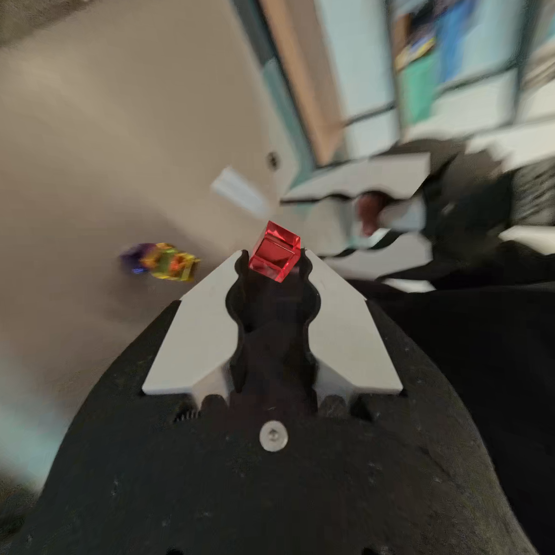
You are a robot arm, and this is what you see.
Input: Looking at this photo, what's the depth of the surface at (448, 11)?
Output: 48.0 in.
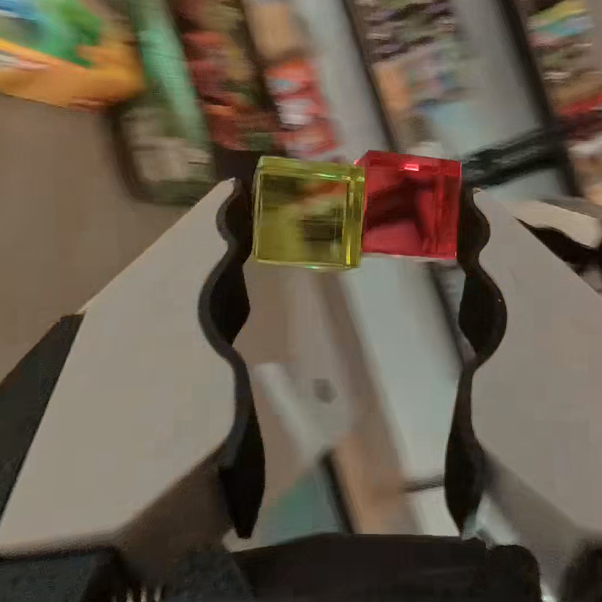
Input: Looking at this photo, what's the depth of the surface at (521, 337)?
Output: 3.4 in.
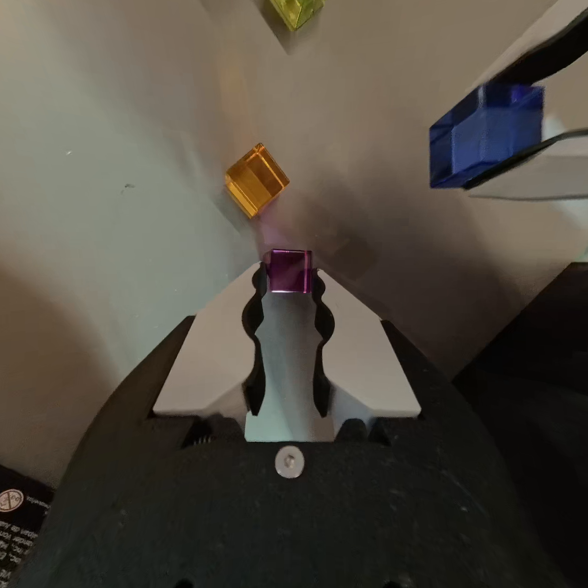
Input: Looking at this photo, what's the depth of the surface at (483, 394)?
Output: 7.8 in.
